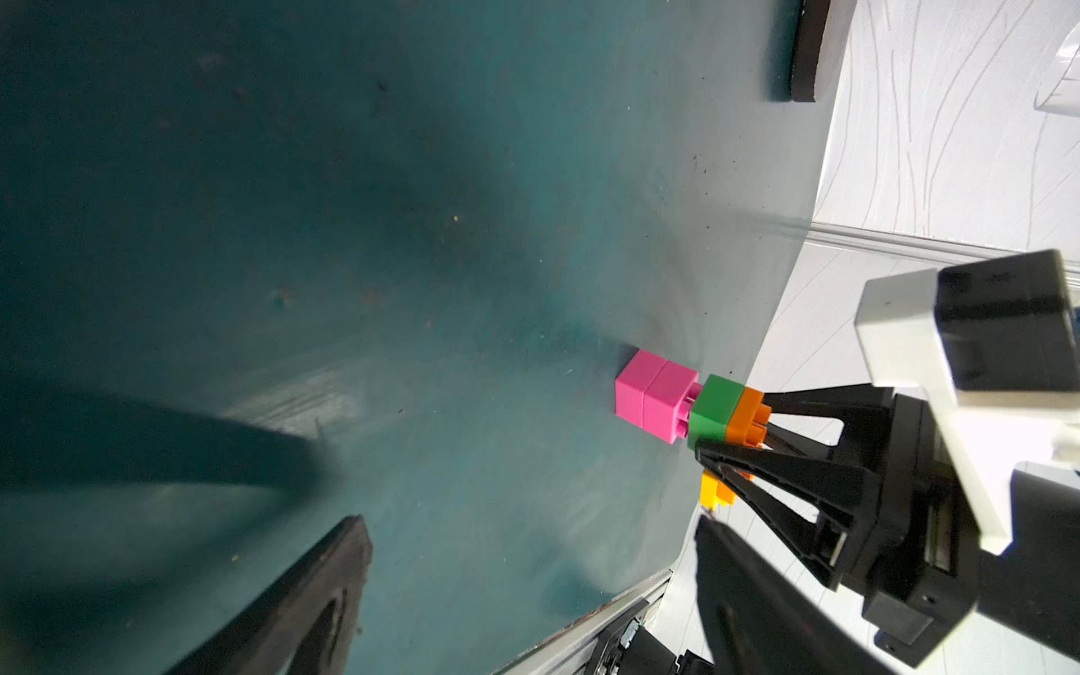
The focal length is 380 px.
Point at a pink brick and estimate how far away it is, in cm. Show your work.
Pixel: (643, 369)
Opposite edges: (622, 418), (649, 353)
Apparent span = √((649 - 622)² + (418 - 353)²) = 70 px
True span ≈ 4.1 cm
Distance from the camera = focal length × true span / apparent span = 380 × 4.1 / 70 = 22.3 cm
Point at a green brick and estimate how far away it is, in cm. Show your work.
Pixel: (721, 392)
Opposite edges: (702, 437), (725, 379)
Apparent span = √((725 - 702)² + (437 - 379)²) = 62 px
True span ≈ 3.3 cm
Distance from the camera = focal length × true span / apparent span = 380 × 3.3 / 62 = 20.2 cm
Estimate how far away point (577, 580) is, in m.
0.282
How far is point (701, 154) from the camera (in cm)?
21.5
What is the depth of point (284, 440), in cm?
8.5
